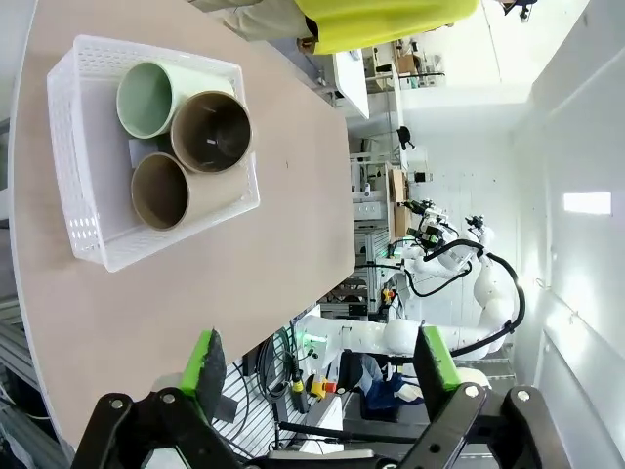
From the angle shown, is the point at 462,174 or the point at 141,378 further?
the point at 462,174

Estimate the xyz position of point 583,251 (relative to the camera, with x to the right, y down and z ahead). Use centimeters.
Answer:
(233.1, 10.9, 240.4)

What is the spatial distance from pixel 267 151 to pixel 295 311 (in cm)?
36.9

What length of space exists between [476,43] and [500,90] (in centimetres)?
88.1

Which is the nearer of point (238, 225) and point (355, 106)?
point (238, 225)

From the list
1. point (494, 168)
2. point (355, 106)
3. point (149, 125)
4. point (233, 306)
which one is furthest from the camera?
point (494, 168)

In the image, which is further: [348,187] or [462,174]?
[462,174]

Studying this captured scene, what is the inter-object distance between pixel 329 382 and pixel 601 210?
241.9 centimetres

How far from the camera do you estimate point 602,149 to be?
76.60 inches

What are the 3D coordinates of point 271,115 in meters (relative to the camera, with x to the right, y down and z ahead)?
(-0.086, -0.263, 0.721)

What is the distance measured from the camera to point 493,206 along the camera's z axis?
13.900ft

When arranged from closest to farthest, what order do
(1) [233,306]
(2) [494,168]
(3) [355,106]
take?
1. (1) [233,306]
2. (3) [355,106]
3. (2) [494,168]

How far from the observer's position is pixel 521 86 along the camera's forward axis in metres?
3.28

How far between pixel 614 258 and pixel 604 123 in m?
0.98

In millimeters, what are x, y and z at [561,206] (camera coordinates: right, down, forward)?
(2425, -315, 2841)

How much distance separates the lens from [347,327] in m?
1.16

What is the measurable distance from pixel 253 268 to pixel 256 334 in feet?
0.42

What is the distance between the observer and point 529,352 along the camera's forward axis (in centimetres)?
360.3

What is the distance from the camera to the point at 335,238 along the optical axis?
1117 mm

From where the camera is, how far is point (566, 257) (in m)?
2.73

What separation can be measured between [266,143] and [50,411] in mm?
604

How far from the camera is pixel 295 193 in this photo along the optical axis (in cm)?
83.1

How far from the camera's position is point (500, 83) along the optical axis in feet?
11.10
